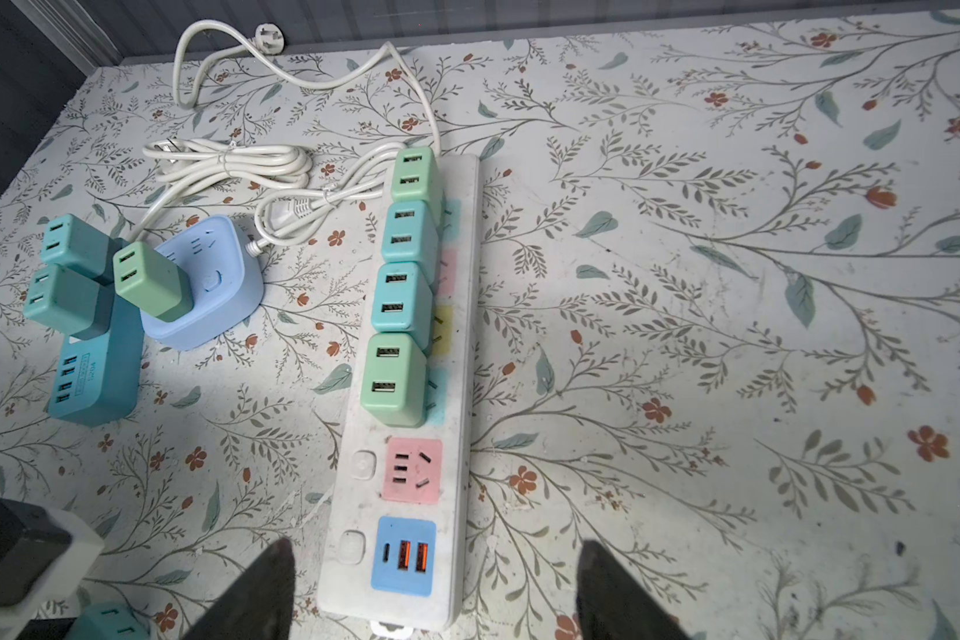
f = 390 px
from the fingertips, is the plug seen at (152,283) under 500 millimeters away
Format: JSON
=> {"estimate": true}
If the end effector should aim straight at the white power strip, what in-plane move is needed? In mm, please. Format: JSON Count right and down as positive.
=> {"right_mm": -5, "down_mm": 121}
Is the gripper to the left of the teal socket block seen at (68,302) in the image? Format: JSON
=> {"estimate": false}
